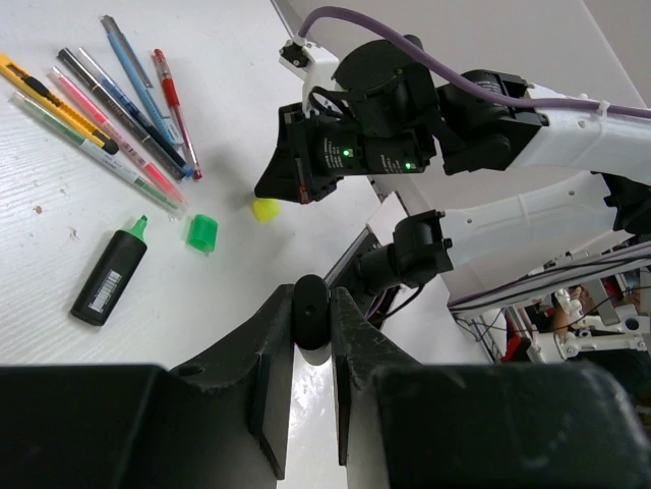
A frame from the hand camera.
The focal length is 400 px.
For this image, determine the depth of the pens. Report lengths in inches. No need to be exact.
~14 inches

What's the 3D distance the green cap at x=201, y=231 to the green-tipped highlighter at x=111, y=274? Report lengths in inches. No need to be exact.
~4 inches

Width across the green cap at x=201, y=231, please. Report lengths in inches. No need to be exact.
~1 inch

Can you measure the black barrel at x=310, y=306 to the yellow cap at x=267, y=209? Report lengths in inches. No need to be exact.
~14 inches

